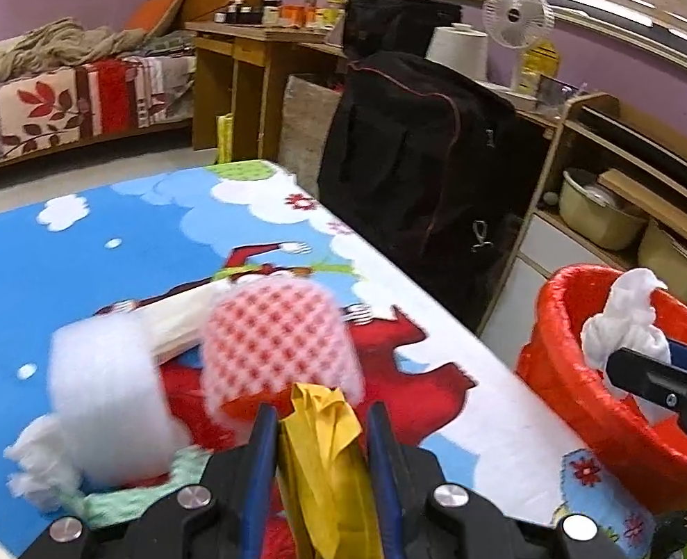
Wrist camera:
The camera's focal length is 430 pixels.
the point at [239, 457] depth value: 92 mm
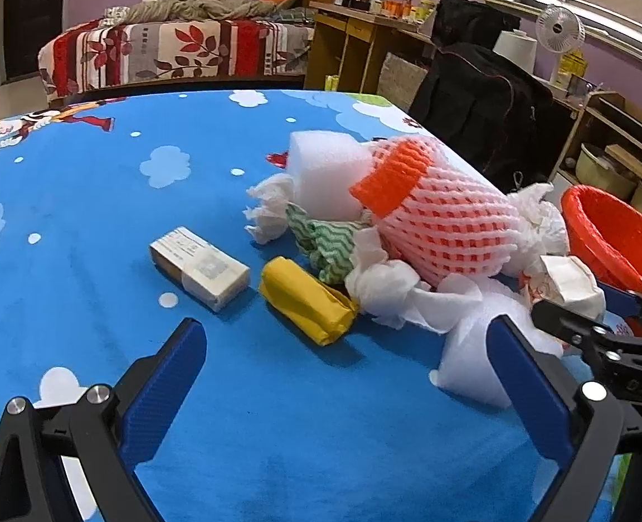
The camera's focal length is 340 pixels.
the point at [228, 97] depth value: 476 mm
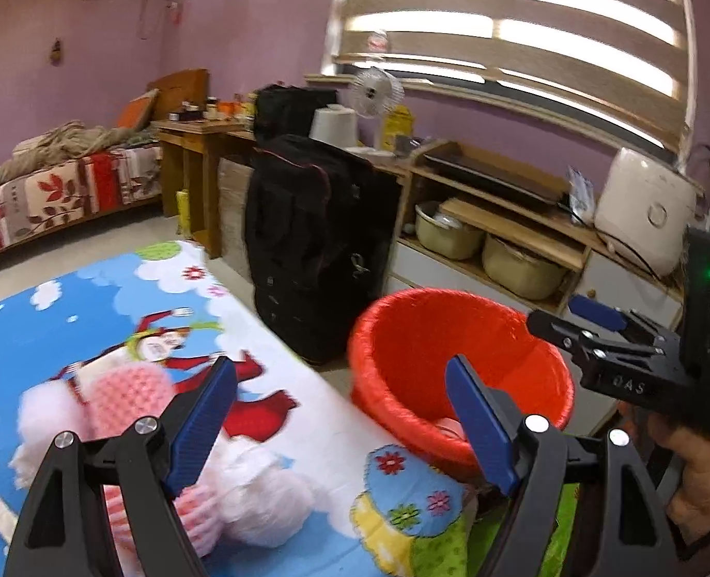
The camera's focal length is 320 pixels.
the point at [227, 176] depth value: 1305 mm
